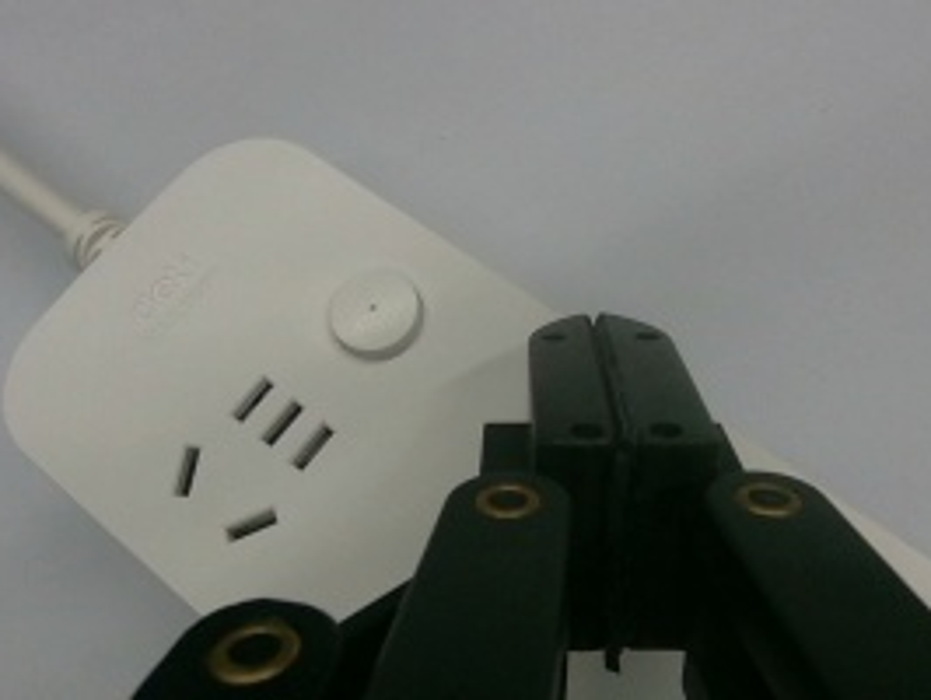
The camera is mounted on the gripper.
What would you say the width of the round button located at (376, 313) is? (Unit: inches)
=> Approximately 0.6 in.
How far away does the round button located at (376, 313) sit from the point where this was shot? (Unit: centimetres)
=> Approximately 11.7 cm.
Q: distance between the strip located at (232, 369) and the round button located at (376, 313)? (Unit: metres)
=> Approximately 0.024 m.
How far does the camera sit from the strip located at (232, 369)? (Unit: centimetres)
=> Approximately 11.8 cm.
